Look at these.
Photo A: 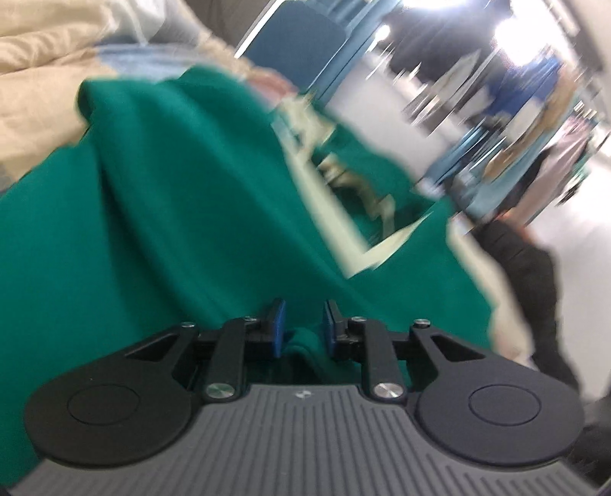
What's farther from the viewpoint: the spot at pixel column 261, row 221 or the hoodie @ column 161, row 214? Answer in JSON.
{"result": "spot at pixel column 261, row 221"}
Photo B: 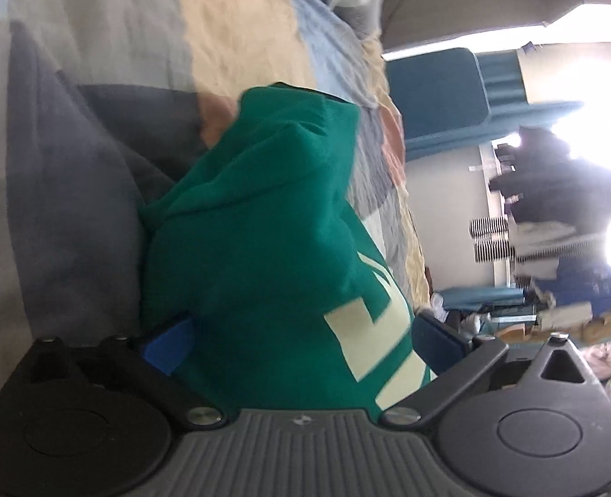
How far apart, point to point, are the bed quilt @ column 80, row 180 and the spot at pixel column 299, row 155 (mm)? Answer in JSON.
{"result_mm": 81}
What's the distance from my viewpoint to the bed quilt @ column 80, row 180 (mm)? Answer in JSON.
{"result_mm": 98}
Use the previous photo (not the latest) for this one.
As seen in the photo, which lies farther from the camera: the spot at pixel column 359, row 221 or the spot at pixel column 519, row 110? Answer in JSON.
{"result": "spot at pixel column 519, row 110"}
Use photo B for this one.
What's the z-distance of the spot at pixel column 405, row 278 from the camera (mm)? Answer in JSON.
{"result_mm": 716}
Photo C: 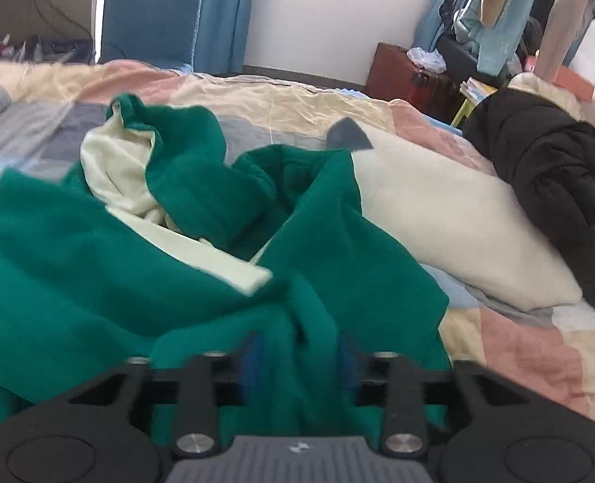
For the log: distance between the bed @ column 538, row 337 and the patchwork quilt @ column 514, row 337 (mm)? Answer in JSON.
{"result_mm": 51}
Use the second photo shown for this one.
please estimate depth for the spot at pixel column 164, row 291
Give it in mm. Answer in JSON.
{"result_mm": 134}
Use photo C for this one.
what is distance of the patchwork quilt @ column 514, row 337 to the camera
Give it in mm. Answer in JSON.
{"result_mm": 371}
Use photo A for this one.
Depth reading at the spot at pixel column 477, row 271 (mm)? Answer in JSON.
{"result_mm": 505}
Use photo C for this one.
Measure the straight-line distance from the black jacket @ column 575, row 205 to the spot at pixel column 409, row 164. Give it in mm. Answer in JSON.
{"result_mm": 282}
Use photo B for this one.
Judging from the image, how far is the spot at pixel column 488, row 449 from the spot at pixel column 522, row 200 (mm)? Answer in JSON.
{"result_mm": 1607}
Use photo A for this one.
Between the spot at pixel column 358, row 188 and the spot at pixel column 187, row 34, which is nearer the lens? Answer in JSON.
{"result": "spot at pixel column 358, row 188"}
